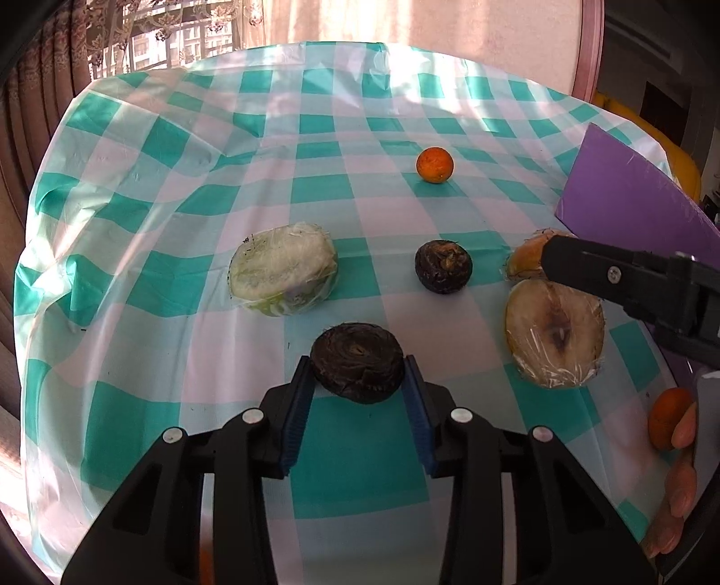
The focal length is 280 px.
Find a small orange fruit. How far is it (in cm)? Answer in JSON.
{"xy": [433, 165], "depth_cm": 24.0}
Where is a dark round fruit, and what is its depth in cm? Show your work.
Position in the image: (356, 360)
Endpoints: (311, 363), (403, 363)
Size in pixels = 403 - 311 = 92 px
Real size ≈ 3.7 cm
Depth = focal length · real size / size in pixels = 280 · 3.7 / 92 = 11.3 cm
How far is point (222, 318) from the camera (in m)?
0.146
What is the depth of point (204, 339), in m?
0.137
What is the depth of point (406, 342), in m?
0.141
